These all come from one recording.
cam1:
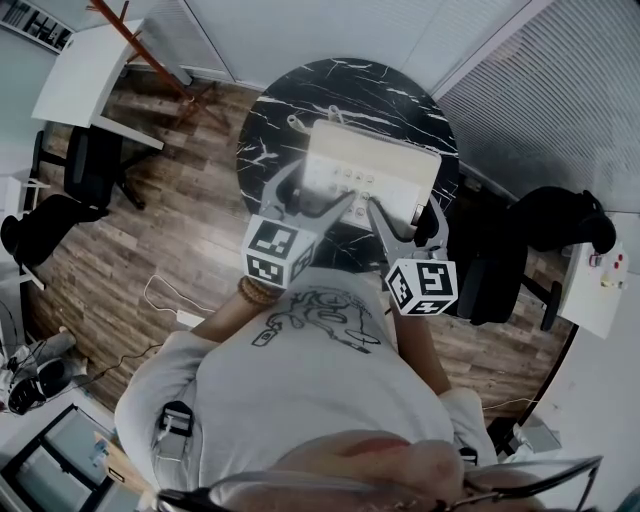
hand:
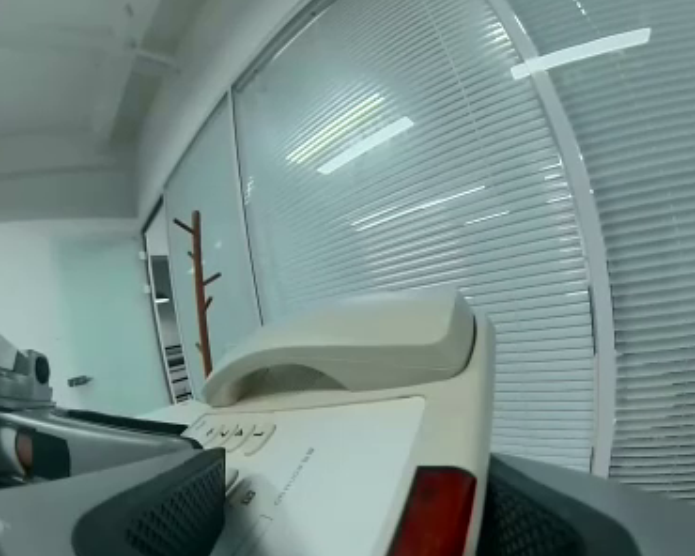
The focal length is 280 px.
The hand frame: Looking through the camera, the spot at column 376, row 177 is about 85.7 cm away.
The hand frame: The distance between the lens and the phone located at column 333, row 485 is 6.3 cm.
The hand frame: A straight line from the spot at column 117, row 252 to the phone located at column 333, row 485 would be 340.5 cm long.
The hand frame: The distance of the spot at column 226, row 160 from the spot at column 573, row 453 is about 183.7 cm.
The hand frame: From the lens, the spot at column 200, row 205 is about 162.2 cm away.
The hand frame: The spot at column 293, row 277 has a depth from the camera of 112.7 cm.
